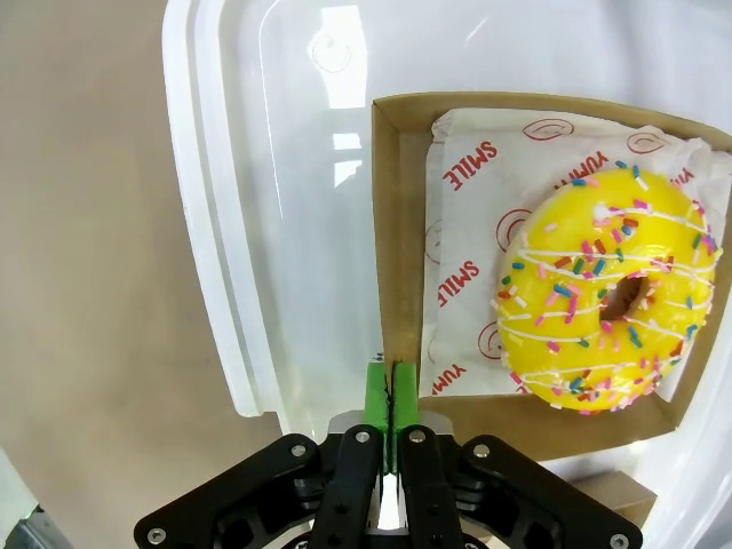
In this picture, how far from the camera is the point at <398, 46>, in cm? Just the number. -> 12.1
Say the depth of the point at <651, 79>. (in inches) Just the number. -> 4.7
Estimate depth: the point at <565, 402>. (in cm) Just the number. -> 13.7
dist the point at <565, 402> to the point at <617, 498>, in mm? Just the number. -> 100
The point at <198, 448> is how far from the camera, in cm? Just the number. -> 20.3
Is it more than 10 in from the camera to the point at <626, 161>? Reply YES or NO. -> NO
